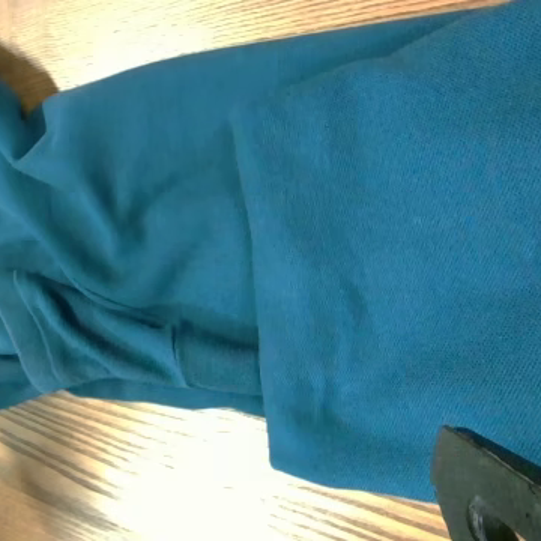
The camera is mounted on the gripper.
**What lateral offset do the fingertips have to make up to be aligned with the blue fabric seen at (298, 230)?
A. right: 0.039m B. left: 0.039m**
A

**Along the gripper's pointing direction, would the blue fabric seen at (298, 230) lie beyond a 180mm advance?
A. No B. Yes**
A

